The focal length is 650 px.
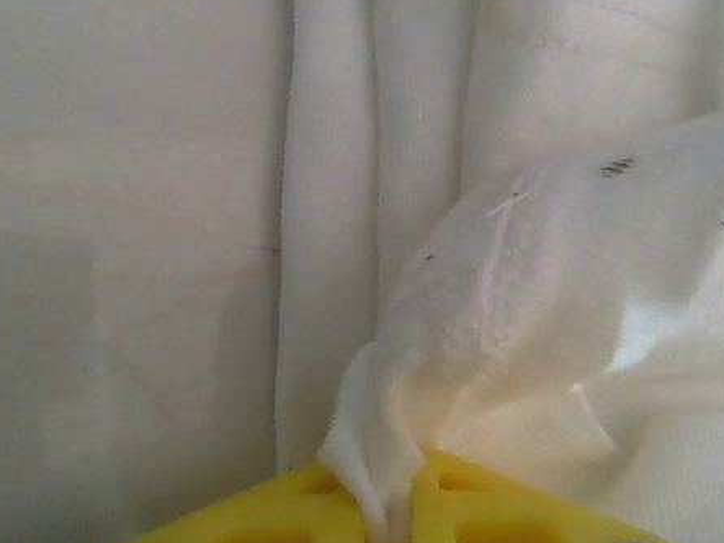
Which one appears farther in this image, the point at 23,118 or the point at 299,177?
the point at 299,177

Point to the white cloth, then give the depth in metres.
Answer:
(509,278), 0.112 metres

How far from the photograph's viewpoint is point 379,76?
0.11m

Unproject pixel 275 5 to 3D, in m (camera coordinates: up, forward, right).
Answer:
(0.041, 0.098, -0.013)

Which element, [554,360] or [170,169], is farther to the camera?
[554,360]

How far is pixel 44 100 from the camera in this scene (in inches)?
3.19

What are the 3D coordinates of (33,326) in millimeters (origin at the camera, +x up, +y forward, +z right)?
(-7, 79, -40)

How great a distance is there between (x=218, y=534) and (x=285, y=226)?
4.5cm

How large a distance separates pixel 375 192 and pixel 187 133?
0.04 metres

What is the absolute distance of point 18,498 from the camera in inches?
3.07

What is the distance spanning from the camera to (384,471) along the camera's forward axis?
3.11 inches

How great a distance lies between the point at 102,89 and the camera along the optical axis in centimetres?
8.4

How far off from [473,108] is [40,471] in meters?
0.09

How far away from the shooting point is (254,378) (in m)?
0.09

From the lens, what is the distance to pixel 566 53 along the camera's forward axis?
0.434ft

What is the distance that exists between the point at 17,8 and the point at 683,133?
0.14 m

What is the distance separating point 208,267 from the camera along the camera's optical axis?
3.55 inches

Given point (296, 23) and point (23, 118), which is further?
point (296, 23)
